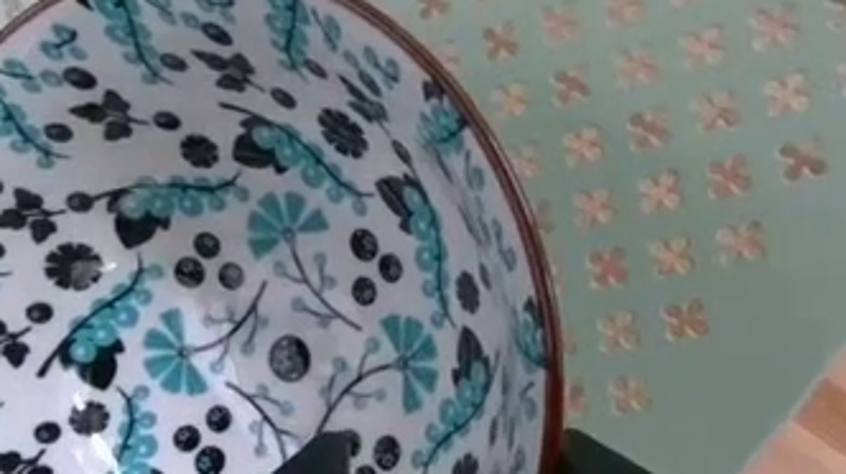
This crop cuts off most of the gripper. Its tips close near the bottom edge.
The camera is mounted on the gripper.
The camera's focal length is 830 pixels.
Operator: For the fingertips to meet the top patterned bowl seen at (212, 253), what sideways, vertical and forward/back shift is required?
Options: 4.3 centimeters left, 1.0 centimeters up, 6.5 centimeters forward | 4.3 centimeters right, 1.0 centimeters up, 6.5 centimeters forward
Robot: 4.3 centimeters left, 1.0 centimeters up, 6.5 centimeters forward
